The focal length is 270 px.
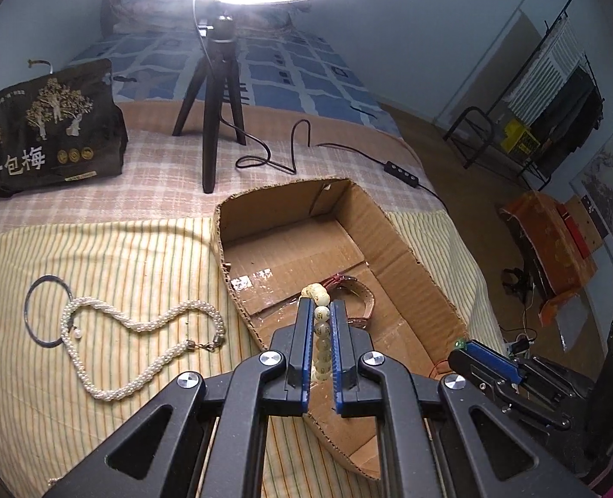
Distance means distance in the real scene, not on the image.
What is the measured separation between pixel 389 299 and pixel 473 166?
74.67 inches

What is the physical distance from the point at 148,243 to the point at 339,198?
221mm

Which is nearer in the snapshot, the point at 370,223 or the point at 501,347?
the point at 370,223

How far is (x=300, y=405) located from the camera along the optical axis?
0.223 ft

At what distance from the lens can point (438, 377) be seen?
250 millimetres

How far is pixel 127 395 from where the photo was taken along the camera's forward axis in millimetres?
157

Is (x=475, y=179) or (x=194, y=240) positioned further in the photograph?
(x=475, y=179)

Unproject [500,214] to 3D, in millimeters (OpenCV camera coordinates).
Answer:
(1244, -210, 1371)

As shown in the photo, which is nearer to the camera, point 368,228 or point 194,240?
point 194,240

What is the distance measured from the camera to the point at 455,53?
126.0 cm

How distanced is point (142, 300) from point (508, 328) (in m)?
1.224

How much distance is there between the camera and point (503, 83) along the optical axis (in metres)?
1.417

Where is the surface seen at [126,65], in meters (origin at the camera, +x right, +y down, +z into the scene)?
(-0.454, -0.443, 0.420)

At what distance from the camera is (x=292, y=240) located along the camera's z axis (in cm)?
29.1

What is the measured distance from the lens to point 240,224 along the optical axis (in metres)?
0.253

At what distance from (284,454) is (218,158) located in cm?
35.3

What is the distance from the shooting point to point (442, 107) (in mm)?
1686

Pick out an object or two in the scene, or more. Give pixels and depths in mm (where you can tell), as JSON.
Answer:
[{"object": "metal bangle", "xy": [46, 310]}, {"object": "dark printed bag", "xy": [48, 127]}, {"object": "open cardboard box", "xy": [385, 251], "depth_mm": 287}, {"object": "black tripod", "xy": [211, 110], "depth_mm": 250}, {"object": "pearl necklace", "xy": [138, 346]}, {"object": "cream bead bracelet", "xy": [321, 342]}]
